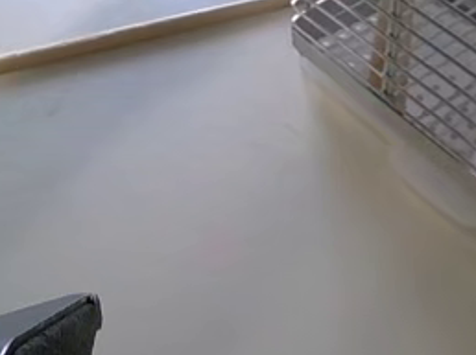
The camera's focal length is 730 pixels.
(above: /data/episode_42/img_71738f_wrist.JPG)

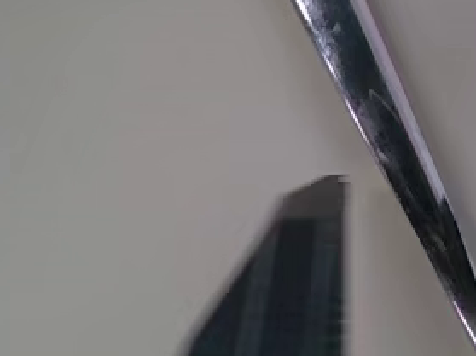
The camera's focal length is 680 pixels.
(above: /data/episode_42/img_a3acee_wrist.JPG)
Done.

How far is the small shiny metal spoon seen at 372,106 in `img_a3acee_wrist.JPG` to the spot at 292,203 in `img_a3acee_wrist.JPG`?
The estimated distance from the spot at 292,203 in `img_a3acee_wrist.JPG` to the small shiny metal spoon seen at 372,106 in `img_a3acee_wrist.JPG` is 2.5 cm.
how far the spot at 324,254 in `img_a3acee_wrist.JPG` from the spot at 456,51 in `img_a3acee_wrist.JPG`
The estimated distance from the spot at 456,51 in `img_a3acee_wrist.JPG` to the spot at 324,254 in `img_a3acee_wrist.JPG` is 4.9 cm.
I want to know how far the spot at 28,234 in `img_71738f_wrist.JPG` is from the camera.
The distance from the camera to the spot at 28,234 in `img_71738f_wrist.JPG` is 31.0 cm.
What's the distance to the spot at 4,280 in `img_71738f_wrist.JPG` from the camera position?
The distance from the camera to the spot at 4,280 in `img_71738f_wrist.JPG` is 29.4 cm.
